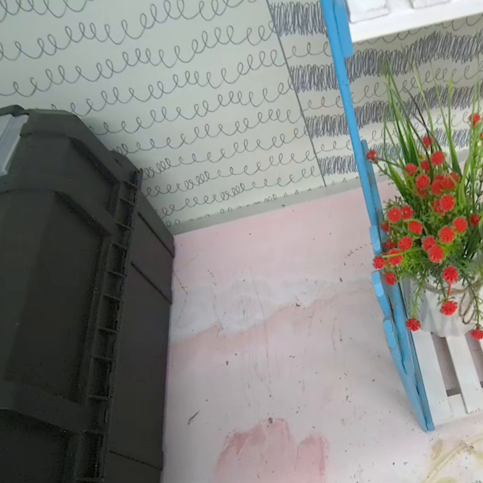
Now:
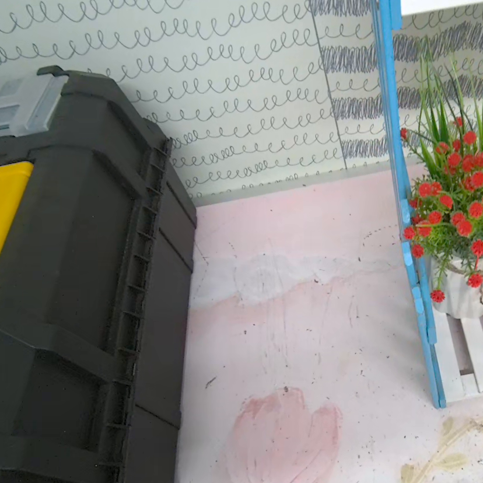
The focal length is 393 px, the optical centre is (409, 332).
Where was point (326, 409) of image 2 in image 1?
[312, 439]
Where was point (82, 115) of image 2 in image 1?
[42, 156]
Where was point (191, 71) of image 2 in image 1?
[157, 100]
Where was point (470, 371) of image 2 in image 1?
[457, 391]
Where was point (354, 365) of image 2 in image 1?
[339, 391]
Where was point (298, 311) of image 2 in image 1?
[281, 337]
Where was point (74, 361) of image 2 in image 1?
[39, 417]
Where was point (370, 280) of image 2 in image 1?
[352, 300]
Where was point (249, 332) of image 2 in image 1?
[231, 363]
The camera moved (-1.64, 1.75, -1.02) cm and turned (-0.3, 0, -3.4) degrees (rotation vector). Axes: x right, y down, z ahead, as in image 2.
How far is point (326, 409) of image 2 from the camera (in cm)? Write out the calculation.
Same point in image 1: (312, 439)
Lens distortion: small, but non-square pixels can throw off triangulation
Depth ≈ 38.4 cm
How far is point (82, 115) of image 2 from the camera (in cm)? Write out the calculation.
Same point in image 1: (42, 156)
Lens distortion: small, but non-square pixels can throw off triangulation
Depth ≈ 33.9 cm
